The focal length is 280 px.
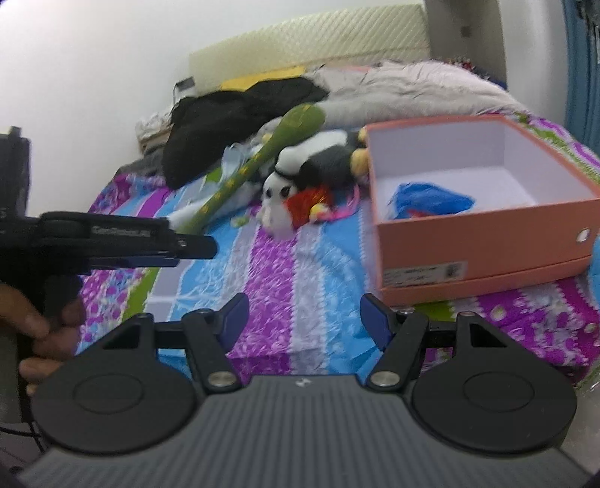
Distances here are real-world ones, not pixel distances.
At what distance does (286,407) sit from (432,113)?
0.866 metres

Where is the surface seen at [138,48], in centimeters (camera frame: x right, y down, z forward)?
(-134.4, -147.9, 158.3)

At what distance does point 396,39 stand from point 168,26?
181.0cm

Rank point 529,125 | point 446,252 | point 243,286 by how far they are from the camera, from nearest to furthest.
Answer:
1. point 446,252
2. point 243,286
3. point 529,125

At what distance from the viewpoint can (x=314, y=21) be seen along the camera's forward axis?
1598mm

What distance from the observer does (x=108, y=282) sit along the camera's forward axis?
0.480 metres

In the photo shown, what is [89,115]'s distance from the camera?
50.97 inches

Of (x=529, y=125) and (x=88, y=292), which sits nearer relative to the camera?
(x=88, y=292)

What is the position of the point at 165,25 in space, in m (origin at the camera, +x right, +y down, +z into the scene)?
(-1.147, -1.698, 1.602)

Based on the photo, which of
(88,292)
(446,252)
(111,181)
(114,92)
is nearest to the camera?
(446,252)

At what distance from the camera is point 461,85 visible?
0.916m

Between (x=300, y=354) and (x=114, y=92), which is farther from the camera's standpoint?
(x=114, y=92)

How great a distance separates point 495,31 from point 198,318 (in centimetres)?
225.7

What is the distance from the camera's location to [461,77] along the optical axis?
101.0 centimetres

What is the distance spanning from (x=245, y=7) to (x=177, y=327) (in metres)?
2.334

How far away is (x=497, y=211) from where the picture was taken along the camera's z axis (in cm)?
21.6

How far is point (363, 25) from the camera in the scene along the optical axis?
157.8 cm

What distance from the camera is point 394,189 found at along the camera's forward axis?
52.3 cm

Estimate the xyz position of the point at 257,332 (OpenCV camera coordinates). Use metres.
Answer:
(-0.060, 0.124, 0.326)

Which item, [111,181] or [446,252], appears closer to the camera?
[446,252]

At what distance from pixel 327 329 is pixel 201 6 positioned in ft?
7.926

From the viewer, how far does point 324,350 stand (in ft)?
0.953

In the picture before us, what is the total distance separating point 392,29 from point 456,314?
6.862ft
